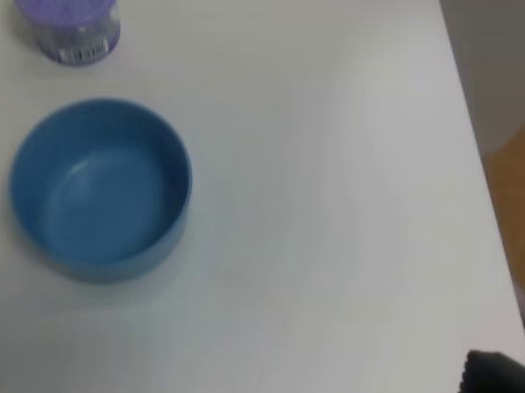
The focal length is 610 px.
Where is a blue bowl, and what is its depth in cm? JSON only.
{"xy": [101, 177], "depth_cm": 43.7}
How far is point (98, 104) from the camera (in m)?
0.408
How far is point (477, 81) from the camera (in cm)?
104.1
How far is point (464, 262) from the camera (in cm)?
41.9
